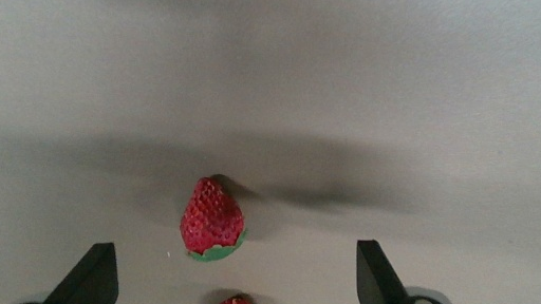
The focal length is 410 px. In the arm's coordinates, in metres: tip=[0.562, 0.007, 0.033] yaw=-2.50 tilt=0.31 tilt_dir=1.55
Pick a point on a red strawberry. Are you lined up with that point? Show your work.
Red strawberry: at (211, 226)
Going straight down, the gripper lands at: (257, 194)
Offset right in the image ≈ -0.017 m
Offset up in the image ≈ -0.005 m
Image right, in the arm's axes = (cos(yaw), sin(yaw)) = (cos(-2.50), sin(-2.50)) = (-0.801, -0.598)
Image up, in the arm's axes = (-sin(yaw), cos(yaw)) = (0.598, -0.801)
Move = offset right × image right + offset up × image up = -0.017 × (-0.801, -0.598) + (-0.005) × (0.598, -0.801) = (0.011, 0.014) m
New position = tip + move = (0.562, 0.007) + (0.011, 0.014) = (0.573, 0.021) m
Length of the move = √(0.011² + 0.014²) = 0.018 m
Lined up (within 0.02 m)? 0.018 < 0.02, so yes
